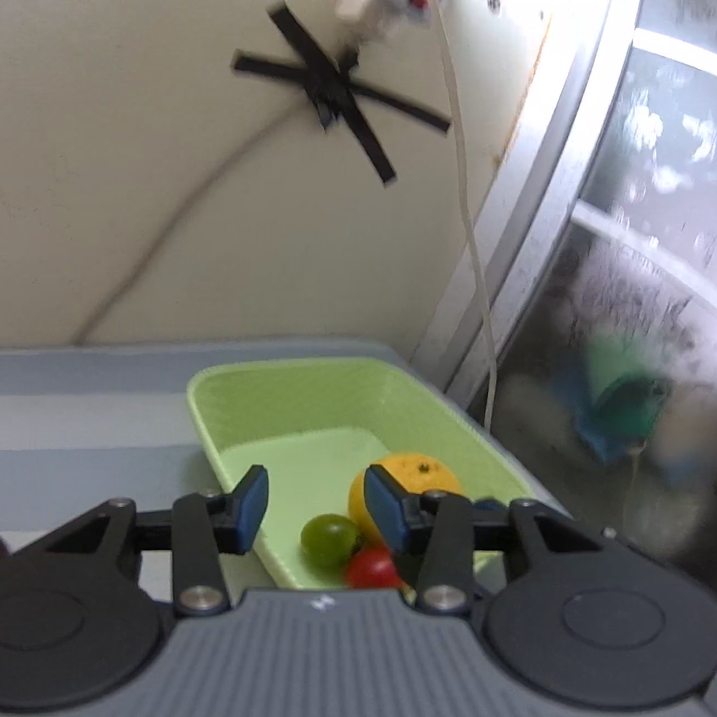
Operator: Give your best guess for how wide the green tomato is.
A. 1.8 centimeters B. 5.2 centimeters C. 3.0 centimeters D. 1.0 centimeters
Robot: C
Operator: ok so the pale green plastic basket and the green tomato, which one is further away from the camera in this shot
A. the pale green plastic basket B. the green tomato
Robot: A
